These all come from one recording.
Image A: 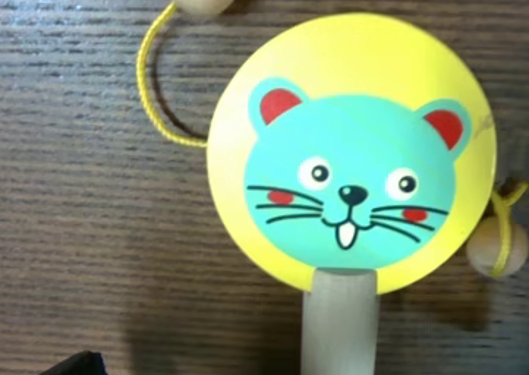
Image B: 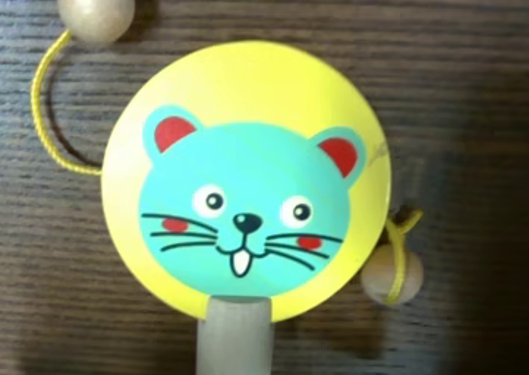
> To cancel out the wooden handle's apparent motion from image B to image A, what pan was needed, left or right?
right
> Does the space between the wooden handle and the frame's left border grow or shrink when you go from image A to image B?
shrink
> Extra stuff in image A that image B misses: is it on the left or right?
left
